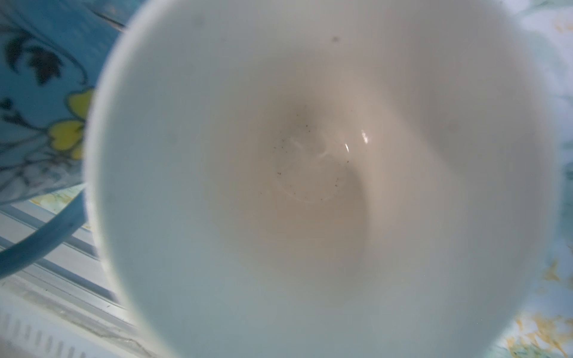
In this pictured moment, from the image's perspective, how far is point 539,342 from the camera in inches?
5.63

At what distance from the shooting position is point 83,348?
0.175 m

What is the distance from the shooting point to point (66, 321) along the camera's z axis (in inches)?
6.85

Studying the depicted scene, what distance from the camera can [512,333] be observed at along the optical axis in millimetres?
144

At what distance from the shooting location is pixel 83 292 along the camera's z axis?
0.560 feet

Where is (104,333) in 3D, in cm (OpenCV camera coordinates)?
(-17.1, 12.9, 17.2)

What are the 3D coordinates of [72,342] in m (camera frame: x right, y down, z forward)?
(-0.202, 0.137, 0.175)

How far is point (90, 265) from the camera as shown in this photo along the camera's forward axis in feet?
0.550

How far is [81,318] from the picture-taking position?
0.173 metres

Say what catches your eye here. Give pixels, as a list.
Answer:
- mug [310,186]

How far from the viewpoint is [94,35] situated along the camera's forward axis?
76 mm
